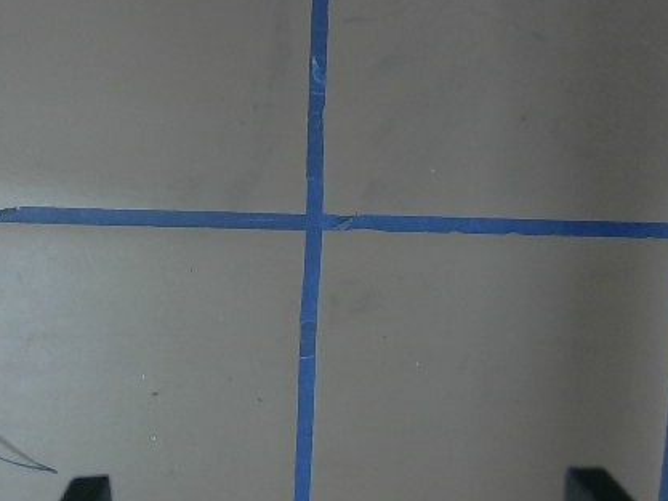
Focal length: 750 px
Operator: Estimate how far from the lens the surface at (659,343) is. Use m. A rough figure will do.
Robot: 0.49 meters
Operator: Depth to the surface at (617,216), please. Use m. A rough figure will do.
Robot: 0.47 meters
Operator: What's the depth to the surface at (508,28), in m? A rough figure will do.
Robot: 0.44 meters
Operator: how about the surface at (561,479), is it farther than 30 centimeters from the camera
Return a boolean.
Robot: true
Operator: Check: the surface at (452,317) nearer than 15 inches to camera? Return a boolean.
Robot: false
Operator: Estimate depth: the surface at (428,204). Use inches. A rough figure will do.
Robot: 18 inches
